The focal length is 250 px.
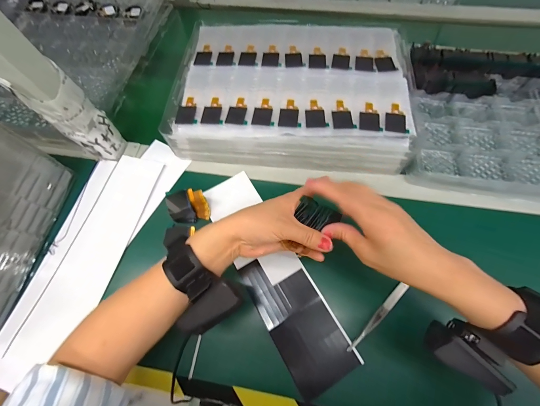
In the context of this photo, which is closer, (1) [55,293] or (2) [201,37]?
(1) [55,293]

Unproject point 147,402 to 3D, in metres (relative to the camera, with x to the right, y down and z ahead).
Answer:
(-0.457, 0.740, 0.922)

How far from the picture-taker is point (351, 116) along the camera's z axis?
0.35m

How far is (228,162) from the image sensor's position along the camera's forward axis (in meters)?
0.42

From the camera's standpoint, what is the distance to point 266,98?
0.38m

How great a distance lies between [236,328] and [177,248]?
0.18 metres

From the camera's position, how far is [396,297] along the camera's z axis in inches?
12.89

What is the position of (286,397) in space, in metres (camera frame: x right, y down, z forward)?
(0.020, 0.232, 0.296)

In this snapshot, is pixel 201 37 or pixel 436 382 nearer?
pixel 436 382

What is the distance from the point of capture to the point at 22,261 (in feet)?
1.14

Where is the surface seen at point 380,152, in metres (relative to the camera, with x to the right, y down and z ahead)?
(0.161, -0.074, 0.362)

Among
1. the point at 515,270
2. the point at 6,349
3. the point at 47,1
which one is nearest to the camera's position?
the point at 6,349

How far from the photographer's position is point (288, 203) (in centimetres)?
27.3

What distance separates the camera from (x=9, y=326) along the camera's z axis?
13.09 inches

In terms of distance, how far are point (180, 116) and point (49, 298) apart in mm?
322

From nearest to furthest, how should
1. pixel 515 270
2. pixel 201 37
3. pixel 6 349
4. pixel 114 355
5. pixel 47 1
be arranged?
1. pixel 114 355
2. pixel 6 349
3. pixel 201 37
4. pixel 47 1
5. pixel 515 270

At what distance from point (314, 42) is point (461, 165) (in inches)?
12.37

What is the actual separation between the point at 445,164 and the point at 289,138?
0.26 m

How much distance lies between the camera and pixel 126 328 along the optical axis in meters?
0.24

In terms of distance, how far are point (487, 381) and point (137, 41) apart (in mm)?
735

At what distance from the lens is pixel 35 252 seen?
1.192ft

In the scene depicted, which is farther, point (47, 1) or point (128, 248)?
point (47, 1)

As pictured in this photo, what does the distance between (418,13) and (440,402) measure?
0.73 meters
